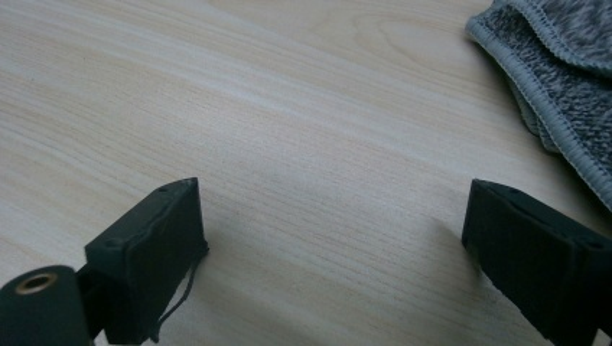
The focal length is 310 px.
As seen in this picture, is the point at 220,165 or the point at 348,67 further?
the point at 348,67

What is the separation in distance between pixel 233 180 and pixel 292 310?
4.8 centimetres

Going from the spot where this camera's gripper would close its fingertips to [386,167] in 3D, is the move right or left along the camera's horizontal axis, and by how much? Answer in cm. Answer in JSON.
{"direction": "right", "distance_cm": 2.0}

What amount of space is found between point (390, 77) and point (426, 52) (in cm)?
2.4

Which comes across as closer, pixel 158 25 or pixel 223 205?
pixel 223 205

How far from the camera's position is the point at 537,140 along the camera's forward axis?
4.72 inches

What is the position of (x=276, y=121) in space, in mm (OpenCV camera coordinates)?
(-11, -20, 124)

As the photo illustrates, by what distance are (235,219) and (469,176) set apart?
8.4cm

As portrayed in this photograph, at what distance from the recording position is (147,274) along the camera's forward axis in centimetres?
6.2

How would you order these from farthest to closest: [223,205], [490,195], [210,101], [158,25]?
[158,25] > [210,101] > [223,205] > [490,195]

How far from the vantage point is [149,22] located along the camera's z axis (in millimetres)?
153

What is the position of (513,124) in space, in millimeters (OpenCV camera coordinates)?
(82, -19, 124)

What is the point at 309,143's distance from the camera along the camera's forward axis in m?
0.119

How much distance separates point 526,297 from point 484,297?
1.10 inches

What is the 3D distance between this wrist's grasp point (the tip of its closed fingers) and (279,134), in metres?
0.030

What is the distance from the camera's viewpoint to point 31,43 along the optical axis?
0.145m

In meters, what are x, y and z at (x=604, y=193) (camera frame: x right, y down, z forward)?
(0.091, 0.006, 0.095)

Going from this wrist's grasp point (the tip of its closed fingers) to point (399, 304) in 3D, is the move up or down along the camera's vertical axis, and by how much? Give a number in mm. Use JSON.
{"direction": "down", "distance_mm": 32}

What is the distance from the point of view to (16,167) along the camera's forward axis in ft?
0.372

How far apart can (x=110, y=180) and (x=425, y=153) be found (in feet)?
0.376

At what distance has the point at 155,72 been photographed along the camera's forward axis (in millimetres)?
136

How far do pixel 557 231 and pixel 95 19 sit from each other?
0.651 feet

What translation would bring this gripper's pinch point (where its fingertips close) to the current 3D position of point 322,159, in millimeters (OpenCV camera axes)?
(-3, -11, 3)

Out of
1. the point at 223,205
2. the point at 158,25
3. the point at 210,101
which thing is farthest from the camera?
the point at 158,25

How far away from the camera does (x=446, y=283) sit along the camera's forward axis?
0.311ft

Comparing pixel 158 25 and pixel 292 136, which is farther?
pixel 158 25

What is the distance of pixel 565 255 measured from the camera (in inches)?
2.29
